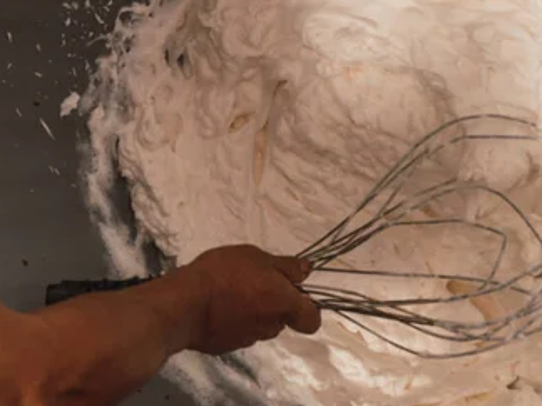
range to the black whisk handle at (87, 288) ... 786 millimeters
